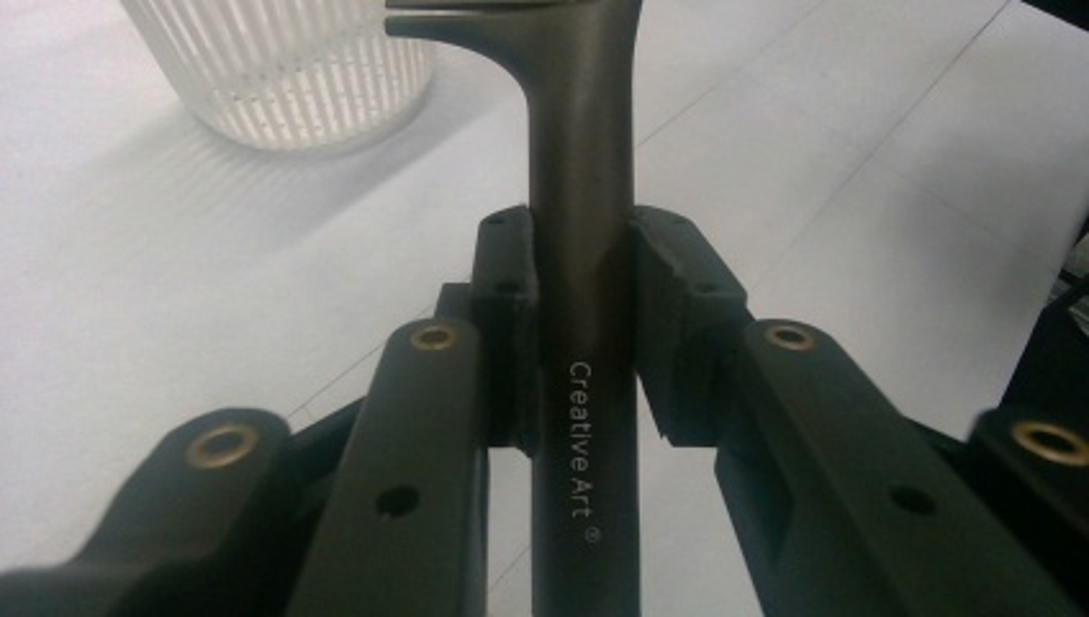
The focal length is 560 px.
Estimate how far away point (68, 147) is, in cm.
24.9
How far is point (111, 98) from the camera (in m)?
0.266
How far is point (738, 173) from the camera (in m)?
0.291
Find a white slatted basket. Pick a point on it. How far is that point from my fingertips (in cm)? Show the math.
Where the fingertips would meet: at (569, 284), depth ≈ 10.8 cm
White slatted basket: at (288, 70), depth ≈ 21.9 cm
Ahead = object depth - fingertip depth = 21.9 - 10.8 = 11.1 cm
Right of the fingertips ≈ -10.6 cm
Down from the fingertips ≈ -8.9 cm
Distance = √(ahead² + right² + down²) = √(11.1² + (-10.6)² + (-8.9)²) = 17.7 cm
